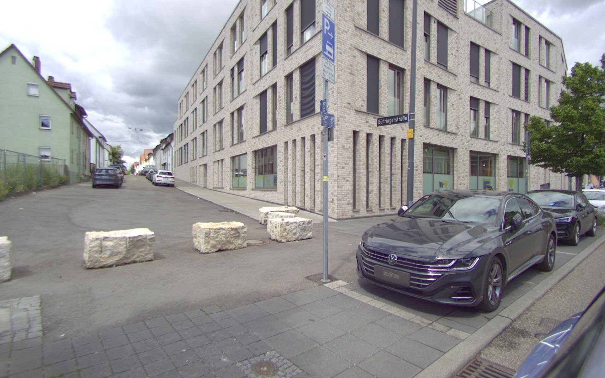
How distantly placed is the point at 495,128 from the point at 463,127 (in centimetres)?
434

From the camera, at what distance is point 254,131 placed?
20.4 m

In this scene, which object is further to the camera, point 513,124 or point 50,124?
point 50,124

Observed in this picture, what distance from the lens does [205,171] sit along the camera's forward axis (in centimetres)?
3374

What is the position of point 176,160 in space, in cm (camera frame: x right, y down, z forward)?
(-1959, -388, 5041)

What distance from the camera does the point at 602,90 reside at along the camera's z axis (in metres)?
12.2

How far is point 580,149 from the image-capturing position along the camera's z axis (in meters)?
13.1

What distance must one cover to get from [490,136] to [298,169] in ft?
46.8

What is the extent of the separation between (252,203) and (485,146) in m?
15.8

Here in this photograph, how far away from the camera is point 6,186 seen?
13933 millimetres

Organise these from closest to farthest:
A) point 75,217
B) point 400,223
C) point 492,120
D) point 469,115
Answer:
1. point 400,223
2. point 75,217
3. point 469,115
4. point 492,120

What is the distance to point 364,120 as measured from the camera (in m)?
13.3

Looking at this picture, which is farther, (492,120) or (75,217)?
(492,120)

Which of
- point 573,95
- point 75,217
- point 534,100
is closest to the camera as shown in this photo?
point 75,217

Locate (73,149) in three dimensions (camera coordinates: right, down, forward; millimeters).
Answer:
(-20708, -3178, 28830)

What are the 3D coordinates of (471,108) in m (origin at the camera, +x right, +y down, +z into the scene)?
(10.88, -4.66, 19.69)

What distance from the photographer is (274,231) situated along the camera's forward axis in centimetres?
778

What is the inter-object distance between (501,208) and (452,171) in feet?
52.1

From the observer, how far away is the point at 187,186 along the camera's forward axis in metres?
30.1

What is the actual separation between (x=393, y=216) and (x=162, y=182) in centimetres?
3336

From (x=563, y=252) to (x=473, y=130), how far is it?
15.0 meters

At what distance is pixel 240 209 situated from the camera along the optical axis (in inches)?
533

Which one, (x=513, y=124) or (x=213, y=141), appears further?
(x=213, y=141)
